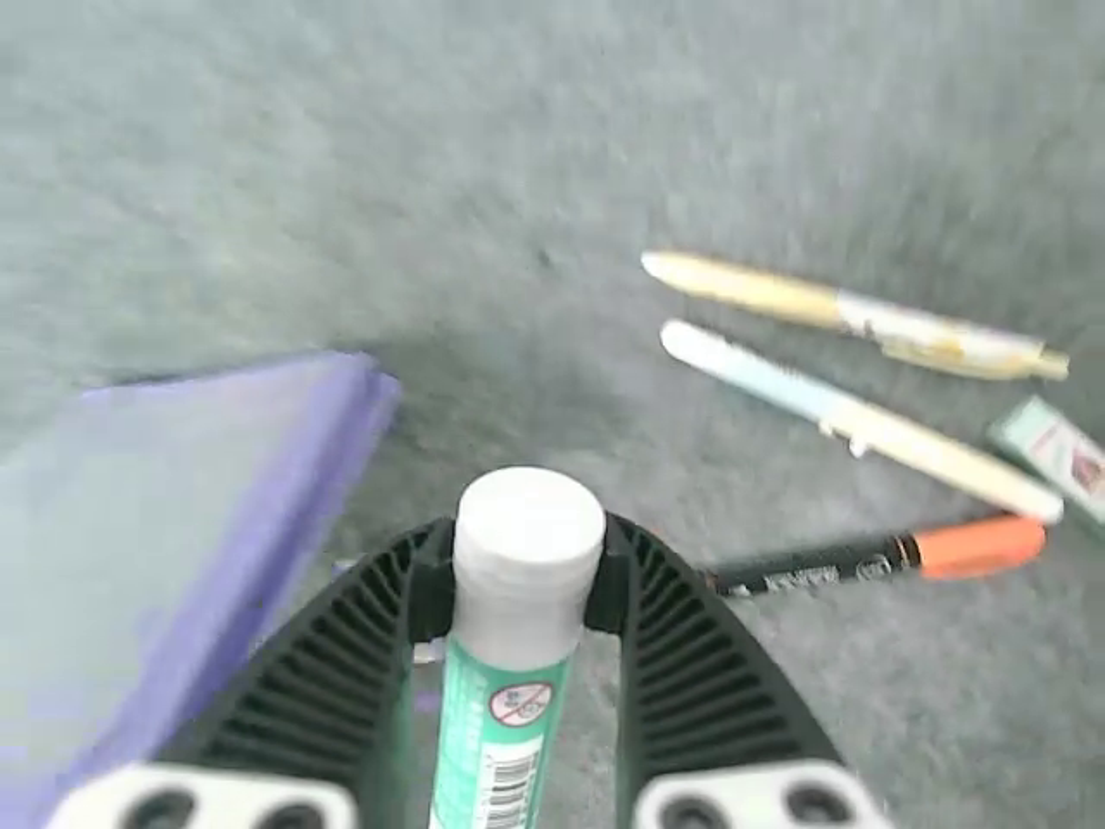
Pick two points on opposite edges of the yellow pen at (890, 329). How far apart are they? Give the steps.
Actual span ≈ 14.7 cm
Edge pixels: (645, 268), (1067, 374)
Span in the image = sqrt((1067 - 645)^2 + (374 - 268)^2) = 435 px
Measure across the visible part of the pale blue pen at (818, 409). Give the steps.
Actual span ≈ 14.3 cm
Edge pixels: (662, 341), (1060, 515)
Span in the image = sqrt((1060 - 662)^2 + (515 - 341)^2) = 434 px
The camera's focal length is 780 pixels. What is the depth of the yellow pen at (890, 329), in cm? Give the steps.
Distance from the camera = focal length * actual span / span in the image = 780 * 14.7 / 435 = 26.4 cm
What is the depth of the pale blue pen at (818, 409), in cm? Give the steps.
Distance from the camera = focal length * actual span / span in the image = 780 * 14.3 / 434 = 25.7 cm
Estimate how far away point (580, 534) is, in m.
0.120
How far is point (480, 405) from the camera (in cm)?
28.9
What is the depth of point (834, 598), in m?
0.271
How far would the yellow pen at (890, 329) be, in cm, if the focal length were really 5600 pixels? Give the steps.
Distance from the camera = focal length * actual span / span in the image = 5600 * 14.7 / 435 = 189.2 cm
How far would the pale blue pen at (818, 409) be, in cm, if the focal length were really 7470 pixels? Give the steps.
Distance from the camera = focal length * actual span / span in the image = 7470 * 14.3 / 434 = 246.1 cm
